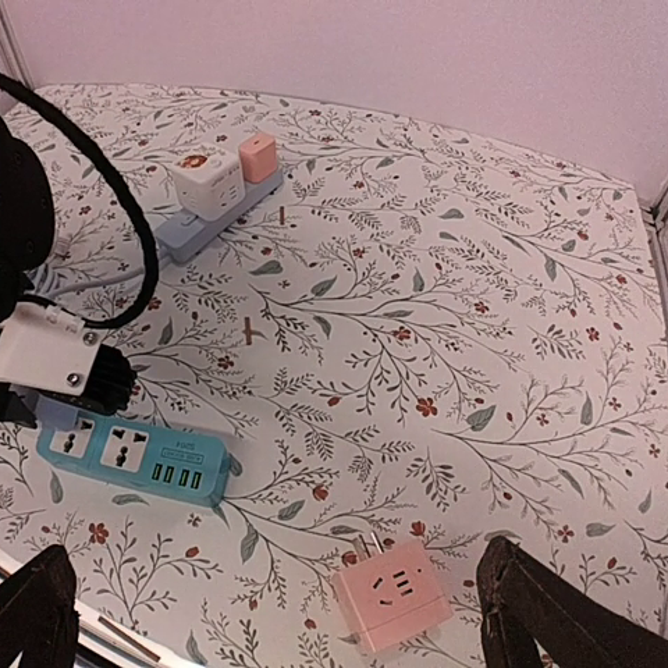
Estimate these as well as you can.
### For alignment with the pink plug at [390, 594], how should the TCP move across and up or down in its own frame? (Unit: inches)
right 2.8 and down 6.5

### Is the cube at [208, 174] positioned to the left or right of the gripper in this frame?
left

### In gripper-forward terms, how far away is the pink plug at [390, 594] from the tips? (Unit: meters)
0.099

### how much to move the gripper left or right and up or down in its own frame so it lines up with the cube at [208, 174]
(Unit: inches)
left 2.3 and up 1.6

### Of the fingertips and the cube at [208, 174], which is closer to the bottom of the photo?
the fingertips

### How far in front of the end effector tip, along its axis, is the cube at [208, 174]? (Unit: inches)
15.8

